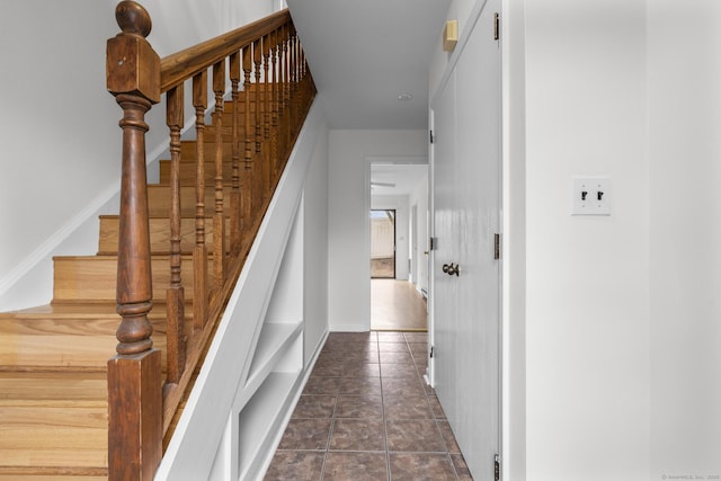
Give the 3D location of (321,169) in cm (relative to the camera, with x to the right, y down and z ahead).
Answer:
(-39, -71, 367)

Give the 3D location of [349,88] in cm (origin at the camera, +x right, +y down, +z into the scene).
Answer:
(-9, -132, 319)

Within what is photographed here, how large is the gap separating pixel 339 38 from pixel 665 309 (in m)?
2.30

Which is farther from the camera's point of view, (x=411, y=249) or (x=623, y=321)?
(x=411, y=249)

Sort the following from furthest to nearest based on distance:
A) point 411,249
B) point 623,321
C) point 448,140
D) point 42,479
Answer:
point 411,249 > point 448,140 > point 623,321 > point 42,479

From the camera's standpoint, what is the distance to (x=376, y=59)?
2.68 metres

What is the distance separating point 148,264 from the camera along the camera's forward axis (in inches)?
32.7

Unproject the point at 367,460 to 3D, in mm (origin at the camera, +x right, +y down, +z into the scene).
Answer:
(35, 1048, 1757)

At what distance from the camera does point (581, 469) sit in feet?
3.63

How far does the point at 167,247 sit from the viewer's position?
1573 millimetres

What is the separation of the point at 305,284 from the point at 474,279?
152cm

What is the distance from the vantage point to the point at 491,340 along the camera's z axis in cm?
138

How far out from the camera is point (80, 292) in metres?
1.48

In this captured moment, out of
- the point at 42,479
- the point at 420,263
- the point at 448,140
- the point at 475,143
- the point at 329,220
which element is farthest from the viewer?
the point at 420,263

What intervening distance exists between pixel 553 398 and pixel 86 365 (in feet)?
4.72

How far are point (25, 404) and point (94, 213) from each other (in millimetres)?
1122

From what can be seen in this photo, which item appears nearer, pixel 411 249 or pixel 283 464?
pixel 283 464

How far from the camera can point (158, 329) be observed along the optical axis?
1195mm

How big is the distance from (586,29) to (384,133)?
3.31m

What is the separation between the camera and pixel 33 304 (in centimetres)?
146

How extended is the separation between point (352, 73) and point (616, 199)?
2338 millimetres

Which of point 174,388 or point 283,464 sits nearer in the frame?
point 174,388

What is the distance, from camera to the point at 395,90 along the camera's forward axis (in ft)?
10.5
